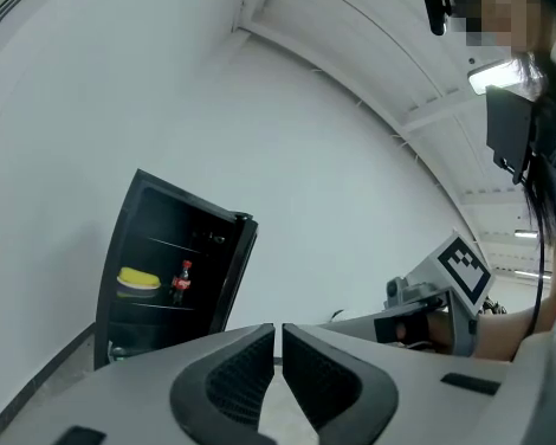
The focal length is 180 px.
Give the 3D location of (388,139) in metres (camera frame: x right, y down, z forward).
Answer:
(1.308, -1.013, 1.840)

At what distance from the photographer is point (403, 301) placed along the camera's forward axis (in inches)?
5.71

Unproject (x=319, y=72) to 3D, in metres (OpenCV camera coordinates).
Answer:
(0.433, -1.588, 1.569)

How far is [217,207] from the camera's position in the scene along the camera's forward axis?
1.894 ft

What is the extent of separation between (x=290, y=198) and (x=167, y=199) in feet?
3.224

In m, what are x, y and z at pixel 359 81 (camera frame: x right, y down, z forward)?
(0.855, -1.531, 1.556)

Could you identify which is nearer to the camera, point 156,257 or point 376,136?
point 156,257

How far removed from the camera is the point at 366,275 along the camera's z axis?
1.600 m

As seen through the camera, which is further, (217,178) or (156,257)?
(217,178)

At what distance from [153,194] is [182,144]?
2.804ft

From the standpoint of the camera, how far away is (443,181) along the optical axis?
214.9 centimetres

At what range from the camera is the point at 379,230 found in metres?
1.683

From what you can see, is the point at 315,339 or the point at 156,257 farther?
the point at 156,257

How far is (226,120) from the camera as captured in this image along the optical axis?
1.232m

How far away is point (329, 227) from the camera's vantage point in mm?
1475

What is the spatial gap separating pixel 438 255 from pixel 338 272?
148.7cm

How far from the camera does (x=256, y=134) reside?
51.40 inches

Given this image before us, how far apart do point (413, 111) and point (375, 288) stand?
6.686 feet

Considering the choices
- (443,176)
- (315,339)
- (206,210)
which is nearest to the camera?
(315,339)

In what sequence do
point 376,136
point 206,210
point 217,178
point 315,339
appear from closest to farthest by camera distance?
1. point 315,339
2. point 206,210
3. point 217,178
4. point 376,136

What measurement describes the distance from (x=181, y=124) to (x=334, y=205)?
1351 mm

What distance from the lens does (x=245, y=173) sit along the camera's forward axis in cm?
126.4

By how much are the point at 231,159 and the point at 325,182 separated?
2.599 ft
